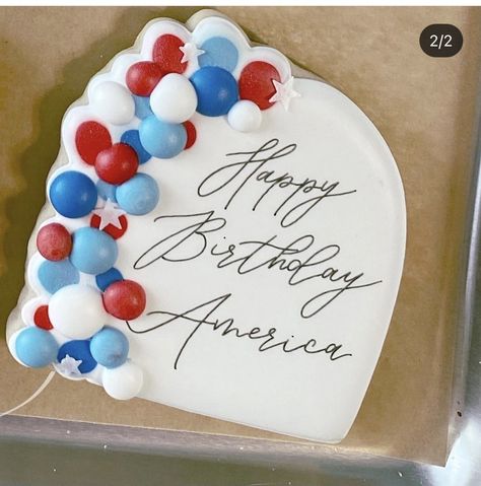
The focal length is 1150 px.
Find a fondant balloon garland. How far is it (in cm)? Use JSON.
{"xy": [128, 191], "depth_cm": 27.2}
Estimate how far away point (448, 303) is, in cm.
30.5
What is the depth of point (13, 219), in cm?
29.5
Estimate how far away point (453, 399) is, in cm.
31.4
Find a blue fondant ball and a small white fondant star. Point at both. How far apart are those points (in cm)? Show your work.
Blue fondant ball: pixel (214, 90), depth ≈ 27.1 cm
Small white fondant star: pixel (284, 92), depth ≈ 27.6 cm
Offset in the image plane ≈ 1.7 cm
Depth offset = 27.6 − 27.1 = 0.5 cm
Total distance = √(offset in the image plane² + depth offset²) = √(1.7² + 0.5²) = 1.8 cm
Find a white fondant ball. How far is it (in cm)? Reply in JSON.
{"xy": [77, 311], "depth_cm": 27.6}
